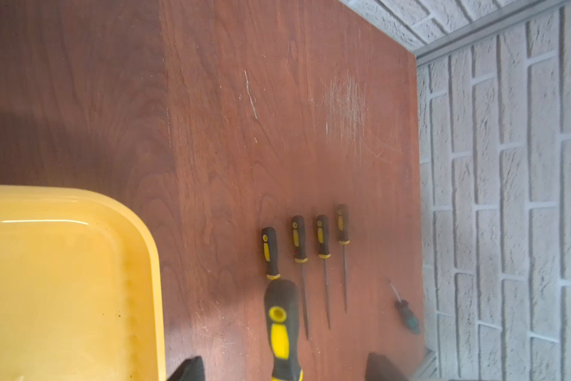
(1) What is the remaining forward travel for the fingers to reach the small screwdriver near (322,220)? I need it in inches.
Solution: 10.9 in more.
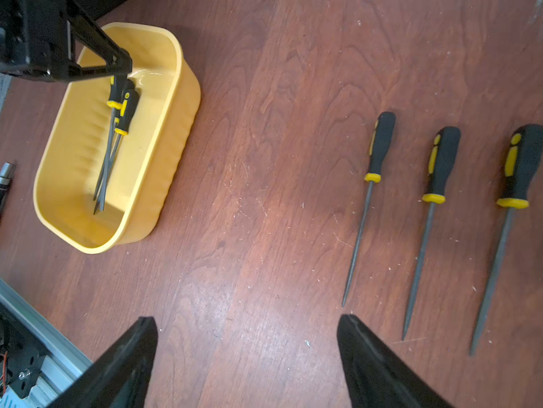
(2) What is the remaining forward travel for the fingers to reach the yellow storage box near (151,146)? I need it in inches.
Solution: 6.7 in more.
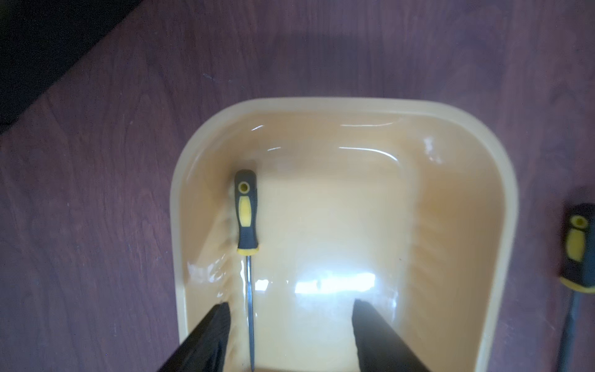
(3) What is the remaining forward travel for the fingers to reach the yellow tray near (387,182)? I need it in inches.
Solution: 3.3 in more.
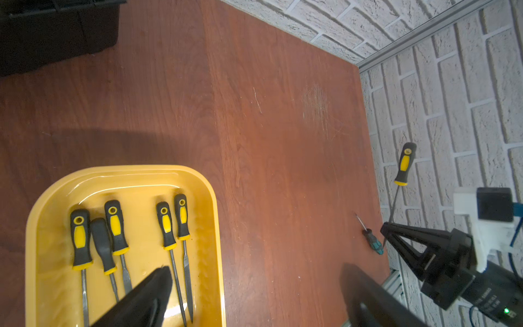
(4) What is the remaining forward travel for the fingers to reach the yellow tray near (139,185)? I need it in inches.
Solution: 5.9 in more.
